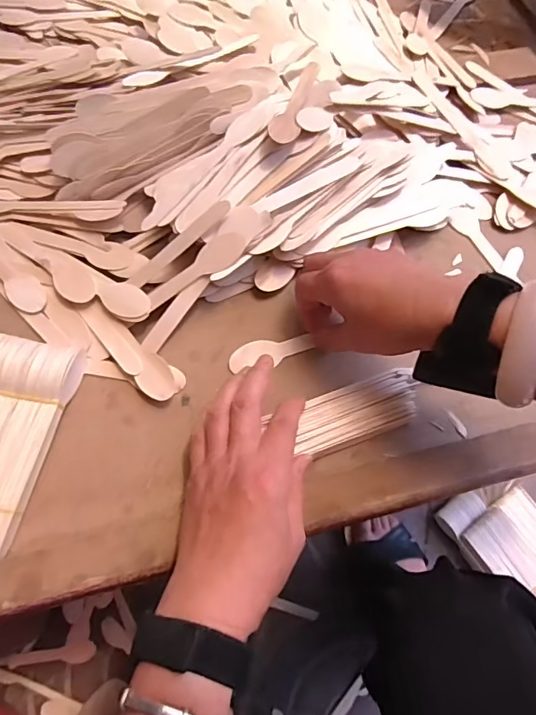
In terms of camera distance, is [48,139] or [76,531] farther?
[48,139]

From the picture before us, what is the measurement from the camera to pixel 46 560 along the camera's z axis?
0.329 meters

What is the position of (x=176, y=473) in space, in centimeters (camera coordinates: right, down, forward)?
(-7.1, 8.9, 37.2)

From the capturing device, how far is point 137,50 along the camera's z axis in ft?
1.642

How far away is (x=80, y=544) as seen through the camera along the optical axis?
33.5 centimetres

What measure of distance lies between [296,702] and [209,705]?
0.557 metres

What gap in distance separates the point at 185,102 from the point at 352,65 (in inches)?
8.08

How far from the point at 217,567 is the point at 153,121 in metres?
0.386

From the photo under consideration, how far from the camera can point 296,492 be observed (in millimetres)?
327

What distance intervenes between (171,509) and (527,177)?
0.491 m

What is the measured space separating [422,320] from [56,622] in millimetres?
728

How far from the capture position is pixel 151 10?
20.91 inches

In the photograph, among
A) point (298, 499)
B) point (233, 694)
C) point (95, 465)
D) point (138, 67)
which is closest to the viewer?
point (233, 694)

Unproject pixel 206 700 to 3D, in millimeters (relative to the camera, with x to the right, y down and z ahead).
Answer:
(-31, 173, 250)

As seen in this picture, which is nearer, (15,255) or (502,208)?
(15,255)

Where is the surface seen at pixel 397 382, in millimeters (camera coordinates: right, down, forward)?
(107, 20, 402)

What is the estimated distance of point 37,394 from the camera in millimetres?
367

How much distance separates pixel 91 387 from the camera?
394 millimetres

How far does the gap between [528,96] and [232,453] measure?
0.586 m

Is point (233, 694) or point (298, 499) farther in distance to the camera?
point (298, 499)

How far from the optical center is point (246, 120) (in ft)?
1.422

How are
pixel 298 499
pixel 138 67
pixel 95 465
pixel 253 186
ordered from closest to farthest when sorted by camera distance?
pixel 298 499, pixel 95 465, pixel 253 186, pixel 138 67

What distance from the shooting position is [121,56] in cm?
50.1
